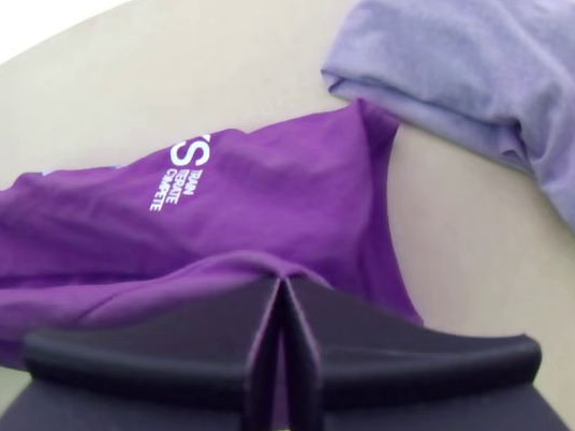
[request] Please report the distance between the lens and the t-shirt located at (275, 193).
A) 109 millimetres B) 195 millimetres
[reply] B
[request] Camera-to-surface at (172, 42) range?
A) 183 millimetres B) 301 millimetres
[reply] B
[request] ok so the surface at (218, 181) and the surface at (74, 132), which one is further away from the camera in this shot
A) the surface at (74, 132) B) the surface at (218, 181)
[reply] A
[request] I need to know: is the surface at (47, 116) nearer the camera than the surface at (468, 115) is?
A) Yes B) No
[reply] B
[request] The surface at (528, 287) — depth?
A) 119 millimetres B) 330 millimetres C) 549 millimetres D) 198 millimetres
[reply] D
